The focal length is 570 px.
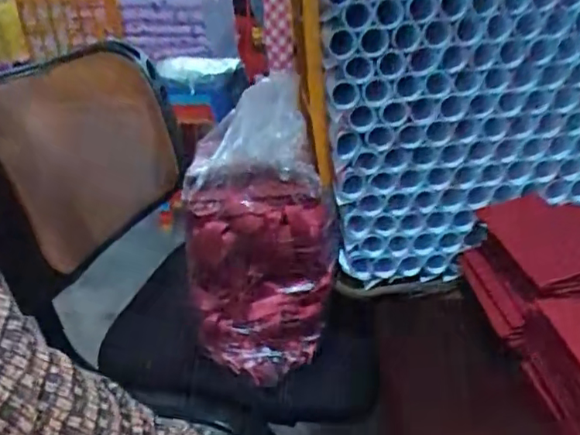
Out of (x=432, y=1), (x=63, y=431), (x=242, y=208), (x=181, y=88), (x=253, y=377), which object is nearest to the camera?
(x=63, y=431)

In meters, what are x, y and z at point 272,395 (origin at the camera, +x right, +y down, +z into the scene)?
(-0.021, 0.208, 0.669)

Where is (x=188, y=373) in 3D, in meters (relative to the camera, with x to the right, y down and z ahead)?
(-0.119, 0.182, 0.670)

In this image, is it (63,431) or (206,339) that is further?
(206,339)

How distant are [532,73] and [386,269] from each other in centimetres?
25.7

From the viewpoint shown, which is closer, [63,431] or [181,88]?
[63,431]

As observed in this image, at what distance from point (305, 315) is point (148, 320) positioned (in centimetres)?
19.2

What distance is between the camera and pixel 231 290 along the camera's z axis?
2.103 ft

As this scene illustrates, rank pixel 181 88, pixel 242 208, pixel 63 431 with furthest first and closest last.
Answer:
pixel 181 88 → pixel 242 208 → pixel 63 431

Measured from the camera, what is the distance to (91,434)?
0.232m

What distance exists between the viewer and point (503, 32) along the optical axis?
55.9cm

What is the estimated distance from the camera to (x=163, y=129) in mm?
1127

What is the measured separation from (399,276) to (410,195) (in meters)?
0.100

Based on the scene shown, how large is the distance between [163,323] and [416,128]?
0.369 meters

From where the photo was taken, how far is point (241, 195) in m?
0.623

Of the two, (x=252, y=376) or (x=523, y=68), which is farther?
(x=252, y=376)

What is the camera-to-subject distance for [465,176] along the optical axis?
1.987 ft

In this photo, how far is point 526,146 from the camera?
605 mm

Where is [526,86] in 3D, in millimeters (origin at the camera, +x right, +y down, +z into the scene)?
(241, -134, 584)

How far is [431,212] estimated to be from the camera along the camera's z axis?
623 mm

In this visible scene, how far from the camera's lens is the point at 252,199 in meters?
0.611

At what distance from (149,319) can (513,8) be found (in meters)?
0.522

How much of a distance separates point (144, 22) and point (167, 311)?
2.247 m
